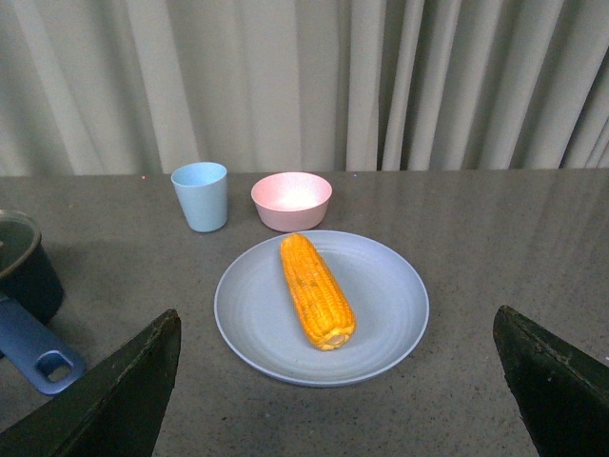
Q: Looking at the image, is the plate near (257, 319) to the left or to the right of the gripper's fingertips?
A: left
Q: If we drive the gripper forward 40 centimetres, do the fingertips go past the point where they'd be even with the plate near (257, 319)? Answer yes or no.
A: yes
Q: Judging by the camera view, is the corn within 60 centimetres of the gripper's fingertips, straight-line? Answer yes or no.
A: yes
